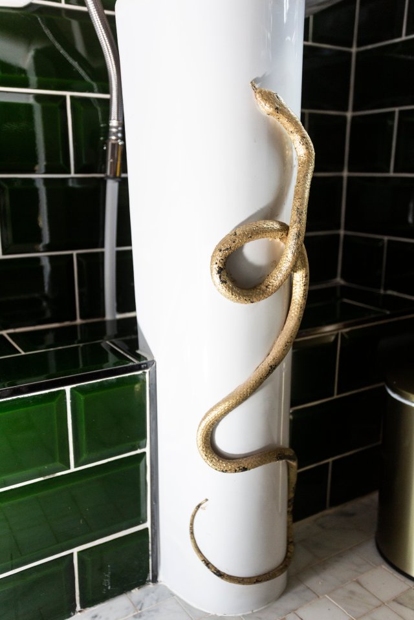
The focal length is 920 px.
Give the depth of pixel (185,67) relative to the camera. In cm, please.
101.8
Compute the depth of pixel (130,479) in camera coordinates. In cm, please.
116.2
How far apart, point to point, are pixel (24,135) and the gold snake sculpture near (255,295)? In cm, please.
38.5
